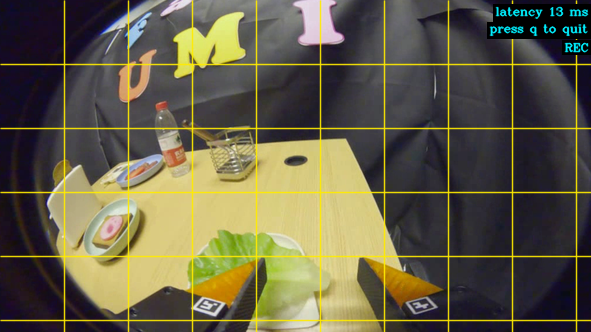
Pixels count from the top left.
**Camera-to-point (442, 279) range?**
0.423 meters

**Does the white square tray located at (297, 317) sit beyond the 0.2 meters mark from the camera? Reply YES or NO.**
NO

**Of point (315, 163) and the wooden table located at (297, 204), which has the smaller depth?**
The wooden table located at (297, 204)

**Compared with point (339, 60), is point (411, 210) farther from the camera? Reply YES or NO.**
YES

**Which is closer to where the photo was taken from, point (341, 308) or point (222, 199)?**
Point (341, 308)

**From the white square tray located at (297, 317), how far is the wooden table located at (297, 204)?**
0.205 meters

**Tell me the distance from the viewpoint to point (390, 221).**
0.868 meters

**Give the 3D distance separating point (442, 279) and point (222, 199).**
0.838 meters

